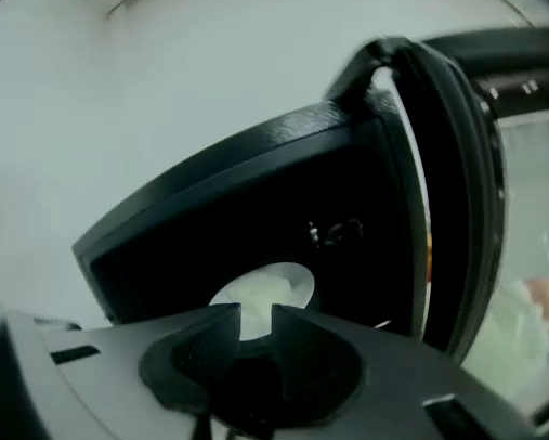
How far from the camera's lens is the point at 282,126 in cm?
9.5

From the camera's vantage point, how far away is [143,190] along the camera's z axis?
0.340 ft

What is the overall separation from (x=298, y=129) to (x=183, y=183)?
0.276 ft

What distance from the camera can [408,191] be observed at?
0.323ft

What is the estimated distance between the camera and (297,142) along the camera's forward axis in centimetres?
9.6

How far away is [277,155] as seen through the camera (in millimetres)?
99

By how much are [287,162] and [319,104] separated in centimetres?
4.3

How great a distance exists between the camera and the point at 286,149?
0.098m

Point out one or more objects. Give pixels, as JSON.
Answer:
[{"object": "plate", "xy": [264, 289]}]

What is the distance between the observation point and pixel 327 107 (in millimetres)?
91

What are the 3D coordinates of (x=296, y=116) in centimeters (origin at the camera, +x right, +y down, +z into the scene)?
(1.4, -6.4, 9.3)

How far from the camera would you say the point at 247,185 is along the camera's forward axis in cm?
10.6

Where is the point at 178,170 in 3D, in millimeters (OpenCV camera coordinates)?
(-66, -35, 100)

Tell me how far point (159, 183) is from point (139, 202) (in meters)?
0.027

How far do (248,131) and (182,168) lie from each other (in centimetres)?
5.1
